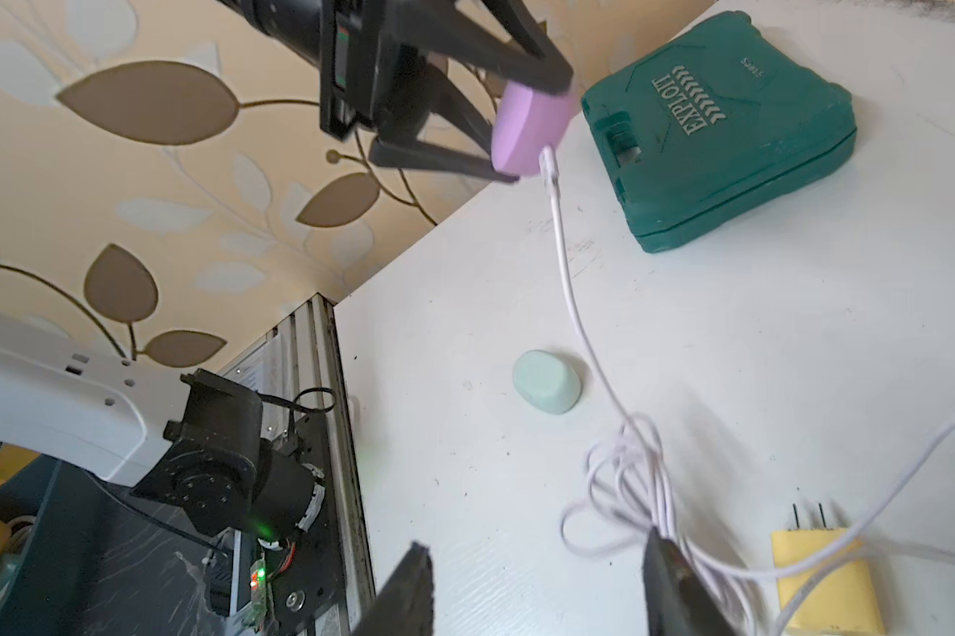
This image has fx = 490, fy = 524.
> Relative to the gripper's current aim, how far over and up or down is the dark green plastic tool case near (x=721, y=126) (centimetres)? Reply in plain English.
15.9 cm to the right and 2.3 cm up, then it's aligned.
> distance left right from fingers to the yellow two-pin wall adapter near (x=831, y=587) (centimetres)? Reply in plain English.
About 14.3 cm to the right.
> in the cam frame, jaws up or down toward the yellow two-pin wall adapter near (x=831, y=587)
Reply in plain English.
Go down to aim at the yellow two-pin wall adapter near (x=831, y=587).
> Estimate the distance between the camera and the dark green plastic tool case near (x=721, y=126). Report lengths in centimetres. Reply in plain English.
The depth is 41.9 cm.
